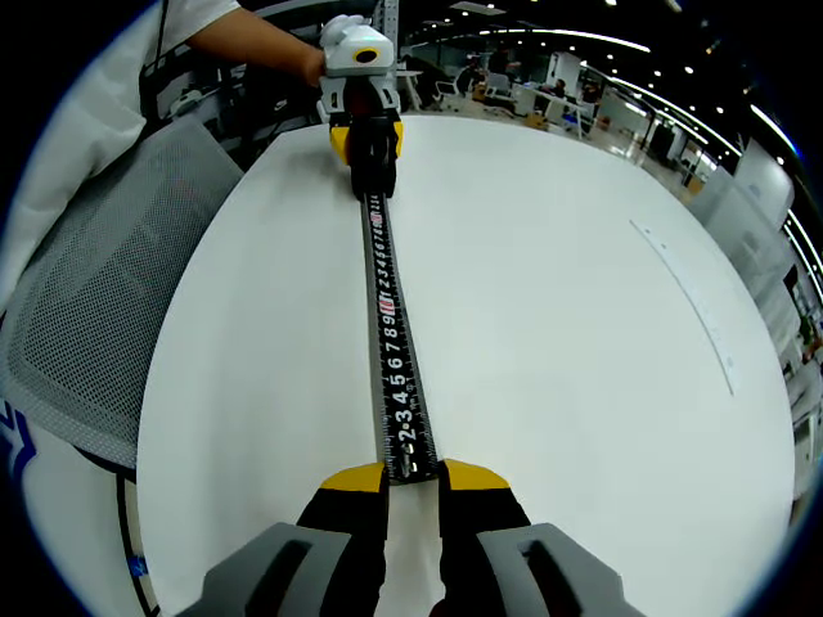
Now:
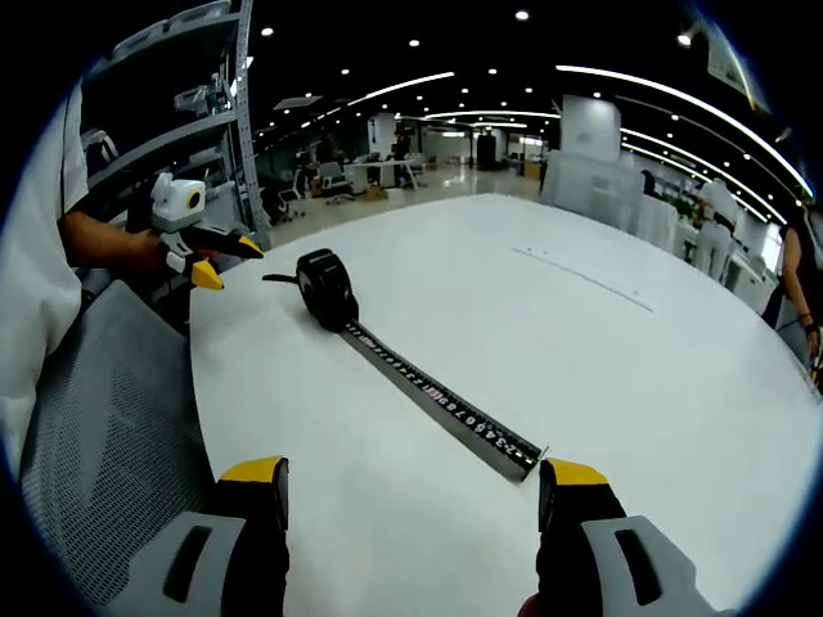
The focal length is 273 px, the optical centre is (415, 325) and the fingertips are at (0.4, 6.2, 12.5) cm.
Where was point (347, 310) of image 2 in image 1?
[382, 180]
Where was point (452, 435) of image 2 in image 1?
[370, 371]
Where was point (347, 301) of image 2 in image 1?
[386, 170]
